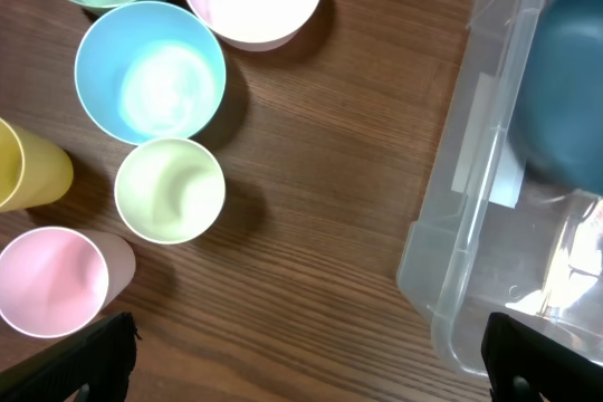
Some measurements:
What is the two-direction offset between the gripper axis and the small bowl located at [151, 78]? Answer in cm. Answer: 15.0 cm left and 2.8 cm up
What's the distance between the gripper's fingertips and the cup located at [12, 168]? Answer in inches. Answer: Approx. 14.2 in
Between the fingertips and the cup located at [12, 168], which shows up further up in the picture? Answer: The cup located at [12, 168]
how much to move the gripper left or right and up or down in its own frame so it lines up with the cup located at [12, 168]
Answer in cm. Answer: 27.2 cm left and 4.3 cm down
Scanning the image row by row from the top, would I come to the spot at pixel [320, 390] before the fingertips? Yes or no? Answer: No
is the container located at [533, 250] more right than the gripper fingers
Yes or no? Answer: Yes
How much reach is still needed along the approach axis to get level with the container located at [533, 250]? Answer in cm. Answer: Approx. 23.8 cm
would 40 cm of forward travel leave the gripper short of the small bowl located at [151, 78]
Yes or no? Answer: No
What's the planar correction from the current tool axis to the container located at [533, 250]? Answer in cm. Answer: 22.6 cm right and 13.4 cm down
